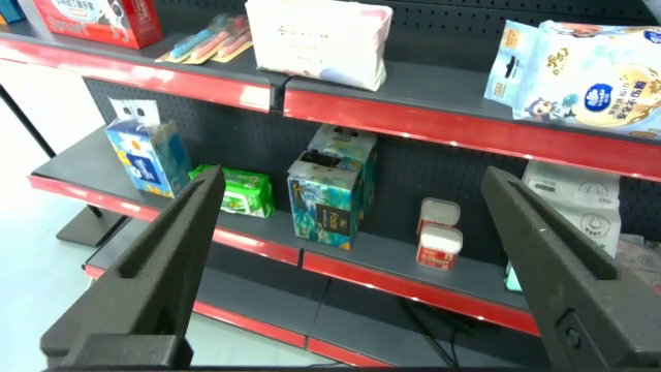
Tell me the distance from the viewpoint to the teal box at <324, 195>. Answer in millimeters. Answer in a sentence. From the lens, the teal box at <324, 195> is about 653 millimeters away.
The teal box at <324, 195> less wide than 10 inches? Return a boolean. True
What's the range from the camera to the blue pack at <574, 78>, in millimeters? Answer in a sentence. From the viewpoint of this photo, the blue pack at <574, 78> is 378 millimeters away.
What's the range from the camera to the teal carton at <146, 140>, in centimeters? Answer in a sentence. The depth of the teal carton at <146, 140> is 72.6 centimeters.
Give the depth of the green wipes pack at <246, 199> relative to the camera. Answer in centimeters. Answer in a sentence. The green wipes pack at <246, 199> appears at a camera distance of 75.7 centimeters.
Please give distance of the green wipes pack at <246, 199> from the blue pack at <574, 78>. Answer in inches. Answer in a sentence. The distance separating the green wipes pack at <246, 199> and the blue pack at <574, 78> is roughly 24.1 inches.
